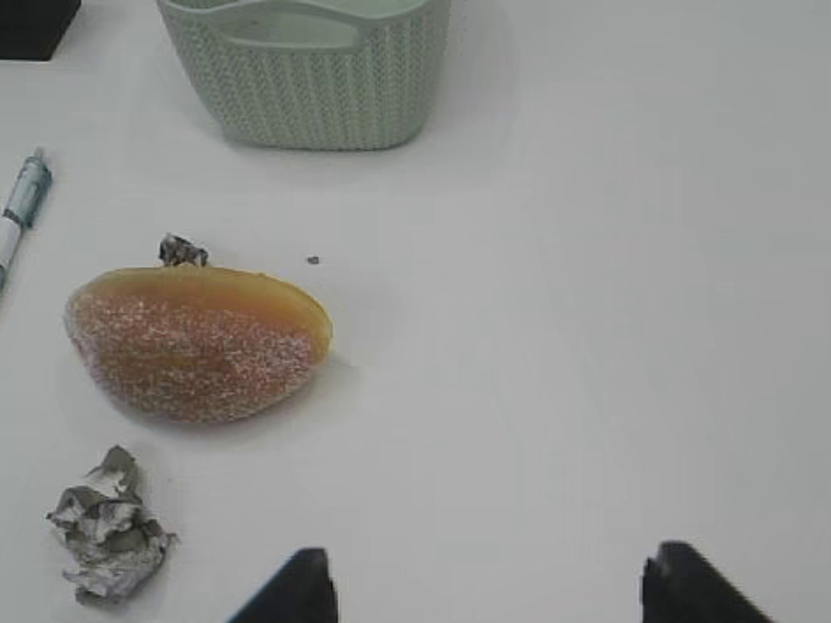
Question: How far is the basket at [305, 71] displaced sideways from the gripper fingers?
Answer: About 8.7cm left.

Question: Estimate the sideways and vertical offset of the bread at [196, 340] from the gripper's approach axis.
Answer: The gripper should go 11.4cm left and 5.4cm down.

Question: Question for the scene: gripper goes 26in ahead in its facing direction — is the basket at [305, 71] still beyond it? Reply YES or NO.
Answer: NO

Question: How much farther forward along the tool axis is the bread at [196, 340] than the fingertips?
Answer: 23.2cm ahead.

